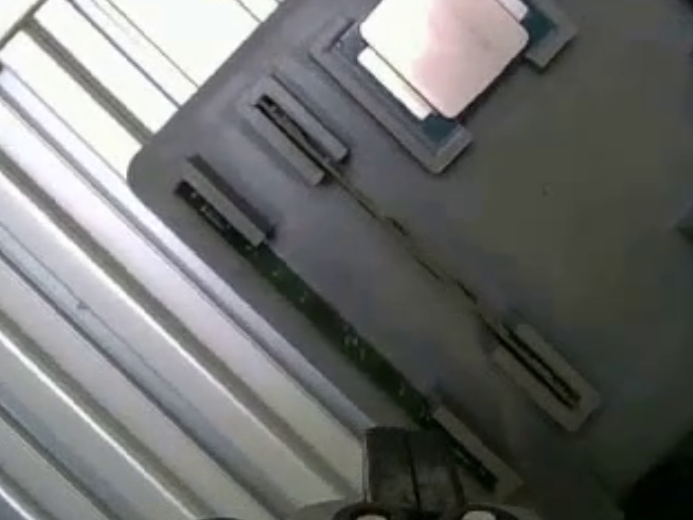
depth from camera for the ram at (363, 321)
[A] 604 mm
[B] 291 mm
[B] 291 mm
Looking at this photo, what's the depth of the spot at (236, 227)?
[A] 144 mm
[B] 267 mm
[B] 267 mm
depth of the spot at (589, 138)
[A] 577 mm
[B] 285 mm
[B] 285 mm
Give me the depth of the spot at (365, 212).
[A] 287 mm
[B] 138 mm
[A] 287 mm
